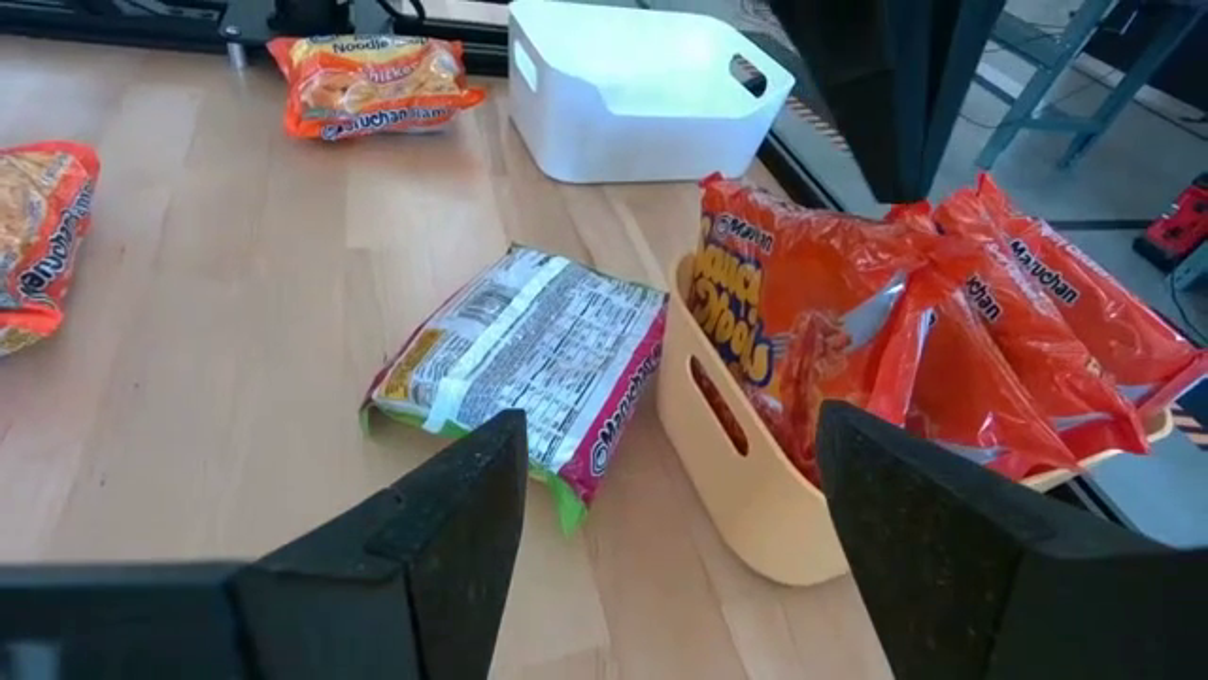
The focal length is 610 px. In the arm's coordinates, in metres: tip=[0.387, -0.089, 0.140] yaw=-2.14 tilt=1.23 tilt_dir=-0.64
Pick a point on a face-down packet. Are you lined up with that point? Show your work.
Face-down packet: pixel (529, 369)
Spot straight below the gripper: below the image
Gap right in the image ≈ -0.022 m
Gap up in the image ≈ 0.121 m
Image right, in the arm's axes = (cos(yaw), sin(yaw)) = (cos(-2.14), sin(-2.14)) = (-0.539, -0.842)
Image up, in the arm's axes = (-sin(yaw), cos(yaw)) = (0.842, -0.539)
Move = gap right × image right + gap up × image up = -0.022 × (-0.539, -0.842) + 0.121 × (0.842, -0.539) = (0.114, -0.047) m
Target = tip + move = (0.387, -0.089) + (0.114, -0.047) = (0.501, -0.136) m
Distance to move = √(0.114² + (-0.047)²) = 0.123 m
Lined up (within 0.02 m)? 0.123 ≥ 0.02, so no
